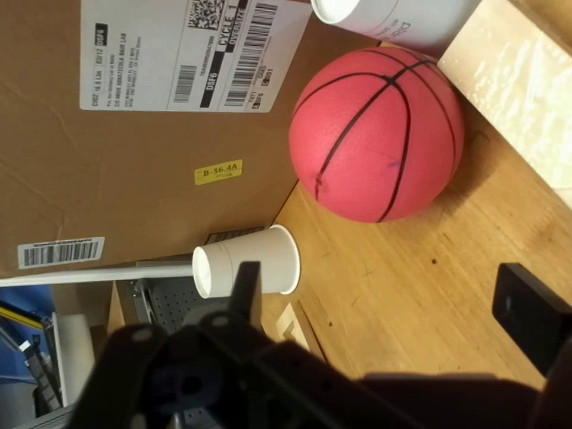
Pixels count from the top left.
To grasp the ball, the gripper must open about 11 centimetres.
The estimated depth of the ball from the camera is 25 centimetres.
